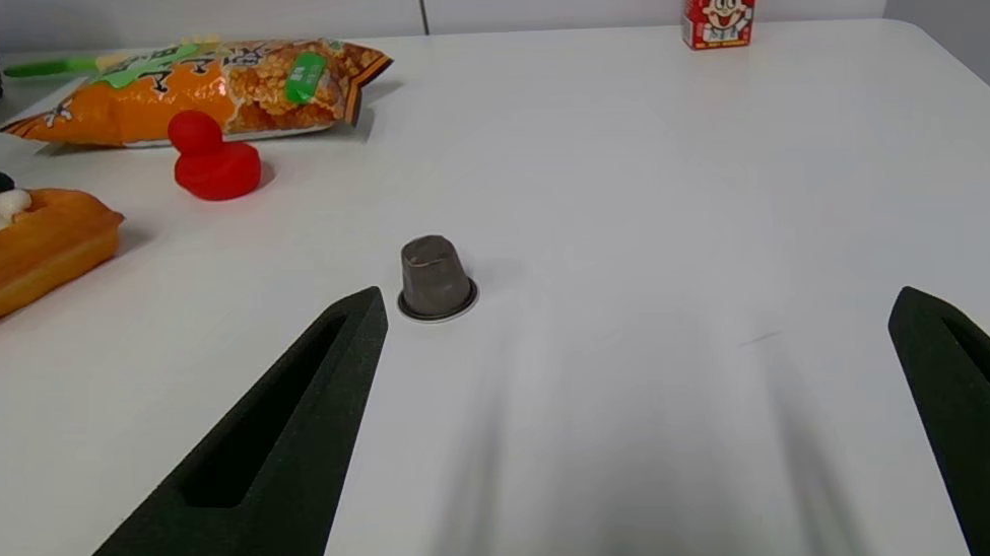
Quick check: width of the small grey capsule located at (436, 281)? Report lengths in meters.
0.032m.
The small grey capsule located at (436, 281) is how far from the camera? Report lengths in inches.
11.2in.
